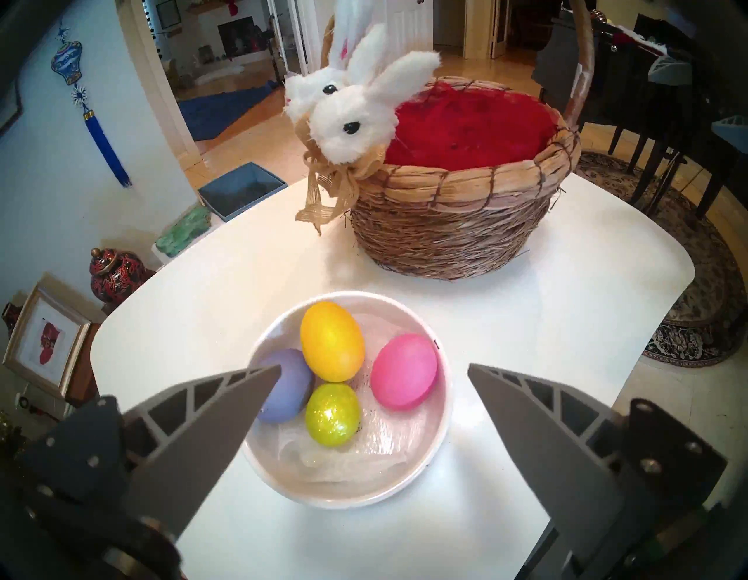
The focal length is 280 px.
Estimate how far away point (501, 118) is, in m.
0.256
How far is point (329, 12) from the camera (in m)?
2.302
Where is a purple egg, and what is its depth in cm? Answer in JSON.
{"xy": [289, 384], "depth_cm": 16.9}
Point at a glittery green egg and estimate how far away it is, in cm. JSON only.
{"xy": [332, 422], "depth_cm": 16.1}
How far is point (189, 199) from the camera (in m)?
1.251
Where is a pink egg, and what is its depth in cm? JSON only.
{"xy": [404, 370], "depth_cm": 17.3}
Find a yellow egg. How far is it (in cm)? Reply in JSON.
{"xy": [332, 341], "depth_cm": 17.5}
